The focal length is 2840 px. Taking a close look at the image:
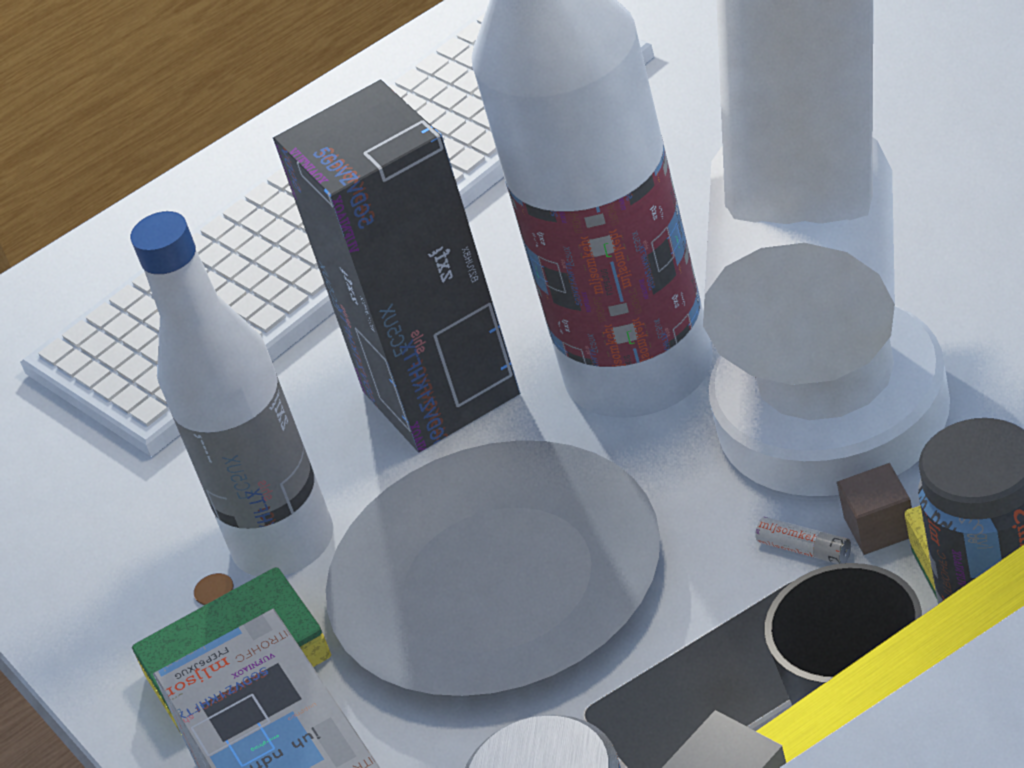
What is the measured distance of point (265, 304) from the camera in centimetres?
172.3

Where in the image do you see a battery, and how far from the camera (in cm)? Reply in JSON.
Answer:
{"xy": [803, 540], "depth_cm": 148.8}

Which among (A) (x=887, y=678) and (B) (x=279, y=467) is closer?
(A) (x=887, y=678)

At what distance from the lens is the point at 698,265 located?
168.5 cm

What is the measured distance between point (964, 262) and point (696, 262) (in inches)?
6.30

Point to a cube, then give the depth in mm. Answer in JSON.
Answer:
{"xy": [875, 508], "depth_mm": 1470}

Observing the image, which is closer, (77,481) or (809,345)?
(809,345)

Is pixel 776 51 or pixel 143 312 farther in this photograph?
pixel 143 312

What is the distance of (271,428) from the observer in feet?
4.960

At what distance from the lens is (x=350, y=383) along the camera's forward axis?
5.504ft

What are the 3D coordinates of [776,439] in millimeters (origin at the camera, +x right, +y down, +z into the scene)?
(141, 30, 1515)

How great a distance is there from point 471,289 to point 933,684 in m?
0.488

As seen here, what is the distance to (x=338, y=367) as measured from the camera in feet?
5.546

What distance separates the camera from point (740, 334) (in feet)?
4.787

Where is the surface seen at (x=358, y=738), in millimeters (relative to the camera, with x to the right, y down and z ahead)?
(-74, 172, 1373)

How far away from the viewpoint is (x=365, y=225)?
151.3 cm

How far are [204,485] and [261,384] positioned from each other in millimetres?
79

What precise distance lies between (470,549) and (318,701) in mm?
183

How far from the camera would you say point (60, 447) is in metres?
1.694
